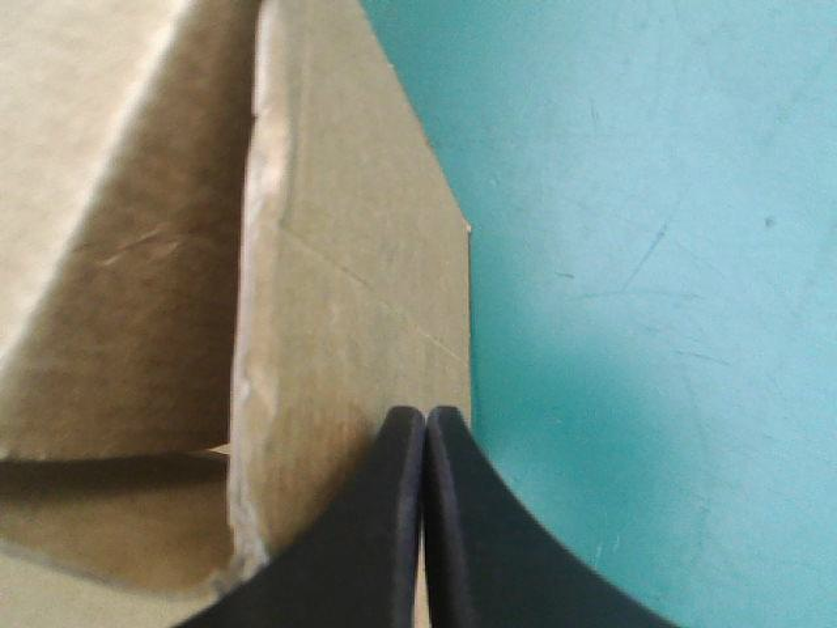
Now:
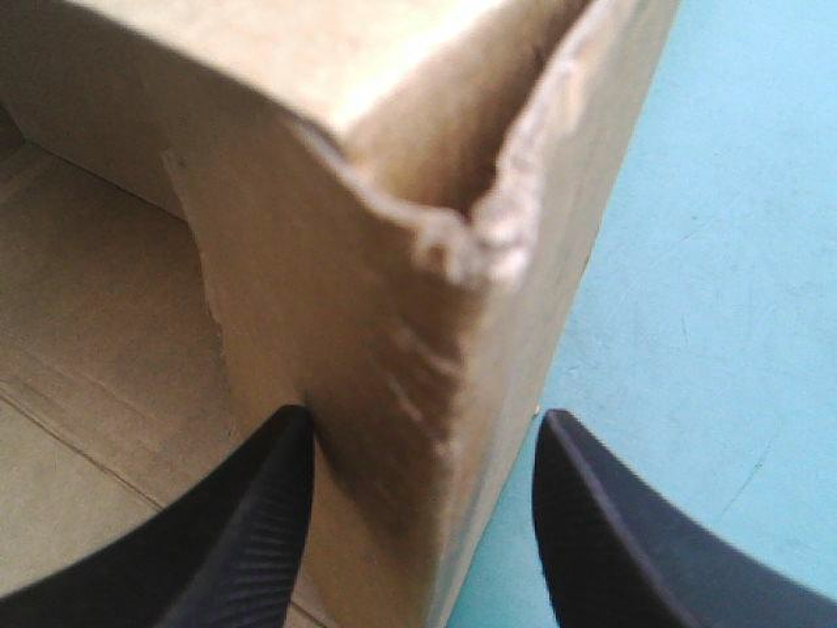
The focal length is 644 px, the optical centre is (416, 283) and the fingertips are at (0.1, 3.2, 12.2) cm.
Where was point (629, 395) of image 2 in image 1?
[544, 192]
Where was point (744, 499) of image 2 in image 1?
[647, 266]
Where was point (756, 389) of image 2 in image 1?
[662, 160]
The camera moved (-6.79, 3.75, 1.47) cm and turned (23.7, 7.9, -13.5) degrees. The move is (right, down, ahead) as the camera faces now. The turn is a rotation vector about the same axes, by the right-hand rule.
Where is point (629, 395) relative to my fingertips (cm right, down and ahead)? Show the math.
Same point in image 1: (544, 192)
Lens distortion: small
Corrected for the turn = (544, 192) rotated by (-23.7, -7.9, 13.5) degrees = (442, 484)
Shift in x = 442 - 629 = -187 px
Pixels from centre = 442 - 416 = 26 px
Depth = (focal length * move right - pixels from centre * move ahead) / shift = (644 * (-6.79) - 26 * 1.47) / (-187) = (-4372.76 - 38.22) / (-187) = -4410.98 / (-187) = 23.6 cm
Right of the camera = (x - centre x) * depth / focal length = (629 - 416) * 23.6 / 644 = 7.8 cm
Down from the camera = (y - centre y) * depth / focal length = (395 - 283) * 23.6 / 644 = 4.1 cm
From the fingertips = (right, down, depth) - fingertips = (7.8, 4.1, 23.6) - (0.1, 3.2, 12.2) = (7.7, 0.9, 11.4) cm
Would closing now pinch that exact spot? no
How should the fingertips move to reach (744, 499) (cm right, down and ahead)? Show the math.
Same point in image 1: (647, 266)
Lens distortion: small
Corrected for the turn = (647, 266) rotated by (-23.7, -7.9, 13.5) degrees = (532, 588)
Shift in x = 532 - 744 = -212 px
Pixels from centre = 532 - 416 = 116 px
Depth = (focal length * move right - pixels from centre * move ahead) / shift = (644 * (-6.79) - 116 * 1.47) / (-212) = (-4372.76 - 170.52) / (-212) = -4543.28 / (-212) = 21.4 cm
Right of the camera = (x - centre x) * depth / focal length = (744 - 416) * 21.4 / 644 = 10.9 cm
Down from the camera = (y - centre y) * depth / focal length = (499 - 283) * 21.4 / 644 = 7.2 cm
From the fingertips = (right, down, depth) - fingertips = (10.9, 7.2, 21.4) - (0.1, 3.2, 12.2) = (10.8, 4.0, 9.2) cm
Would closing now pinch that exact spot? no
